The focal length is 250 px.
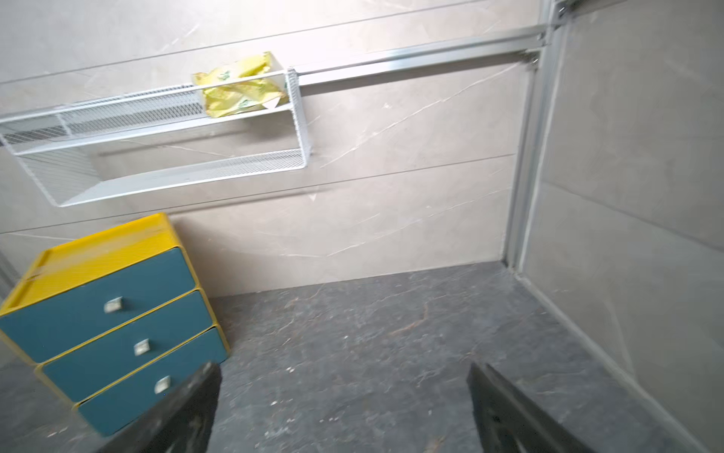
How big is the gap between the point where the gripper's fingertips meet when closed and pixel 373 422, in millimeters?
318

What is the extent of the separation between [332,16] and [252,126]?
0.219m

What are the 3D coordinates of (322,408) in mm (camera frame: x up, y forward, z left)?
(-245, 368, 37)

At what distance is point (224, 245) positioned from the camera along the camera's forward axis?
1.898ft

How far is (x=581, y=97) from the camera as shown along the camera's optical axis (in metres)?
0.403

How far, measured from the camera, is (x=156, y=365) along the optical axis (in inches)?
15.27

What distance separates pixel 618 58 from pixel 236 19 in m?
0.565

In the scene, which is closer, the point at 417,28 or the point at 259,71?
the point at 259,71

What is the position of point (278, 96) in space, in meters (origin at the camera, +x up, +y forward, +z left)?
(0.179, 0.373, 0.103)

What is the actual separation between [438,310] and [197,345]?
0.436 metres

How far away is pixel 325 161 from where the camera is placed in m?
0.502

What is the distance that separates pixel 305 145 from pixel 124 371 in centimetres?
40.8

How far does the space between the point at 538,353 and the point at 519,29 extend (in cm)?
48.7

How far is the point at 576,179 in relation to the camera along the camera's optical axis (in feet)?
1.413

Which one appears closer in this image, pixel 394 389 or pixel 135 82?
pixel 394 389

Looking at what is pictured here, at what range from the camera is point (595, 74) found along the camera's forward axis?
0.380m

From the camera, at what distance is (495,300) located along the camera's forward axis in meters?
0.500

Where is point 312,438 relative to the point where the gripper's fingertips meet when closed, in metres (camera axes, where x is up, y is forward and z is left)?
(-0.210, 0.242, 0.048)

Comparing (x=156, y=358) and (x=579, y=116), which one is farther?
(x=579, y=116)

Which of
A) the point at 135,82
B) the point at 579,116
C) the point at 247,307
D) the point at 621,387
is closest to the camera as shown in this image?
the point at 621,387

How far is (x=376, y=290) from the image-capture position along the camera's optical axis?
22.43 inches

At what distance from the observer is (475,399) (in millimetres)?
89

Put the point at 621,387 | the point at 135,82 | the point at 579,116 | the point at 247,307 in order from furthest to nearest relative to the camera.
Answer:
the point at 247,307
the point at 135,82
the point at 579,116
the point at 621,387

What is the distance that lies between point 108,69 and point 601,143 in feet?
2.646

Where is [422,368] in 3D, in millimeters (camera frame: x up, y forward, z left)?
(-208, 399, -118)

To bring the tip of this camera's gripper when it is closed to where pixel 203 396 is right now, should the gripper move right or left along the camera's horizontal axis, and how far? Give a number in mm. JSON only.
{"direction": "left", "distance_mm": 49}

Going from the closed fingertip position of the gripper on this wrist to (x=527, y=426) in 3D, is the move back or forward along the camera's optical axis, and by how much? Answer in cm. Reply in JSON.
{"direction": "back", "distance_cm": 3.2}
